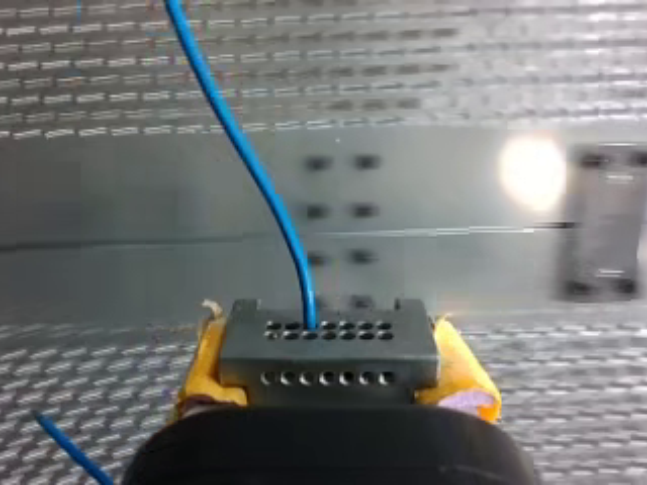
What distance separates the point at (x=219, y=229) from the point at (x=154, y=368) (centimetres)? Just the number.
Answer:
10.4
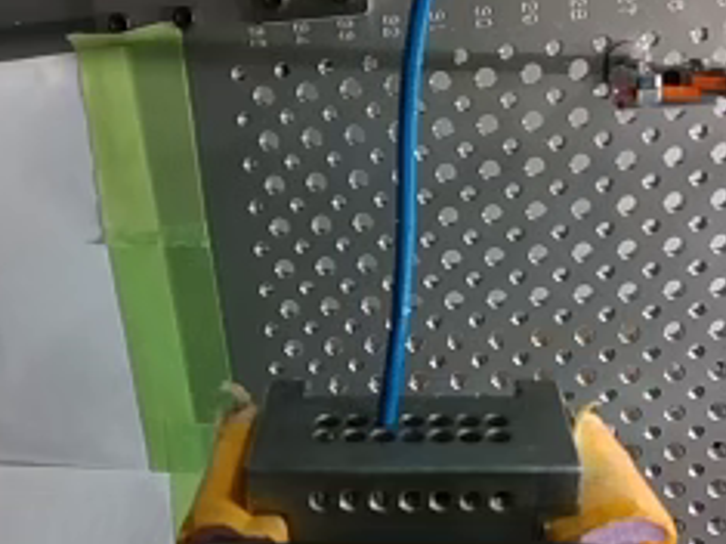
What distance separates the point at (x=372, y=282) from the point at (x=329, y=81) (centimetres)? Just the number.
Answer:
9.4
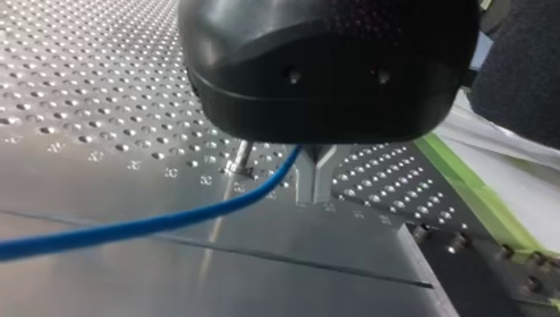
What distance separates the perforated table @ (x=99, y=79) from the point at (x=491, y=173) (centimetres)? Just the number.
Answer:
38.7
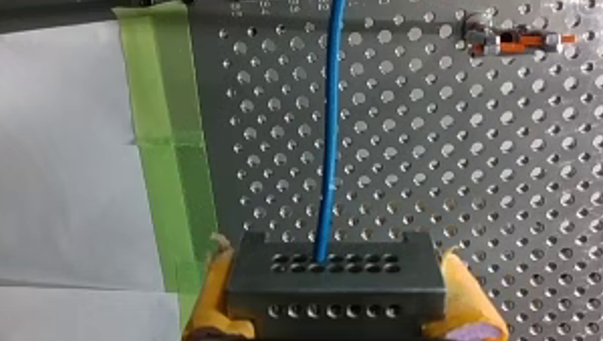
What distance separates the point at (x=319, y=101) from the point at (x=487, y=218) (centimetres)? Just the number.
Answer:
14.6
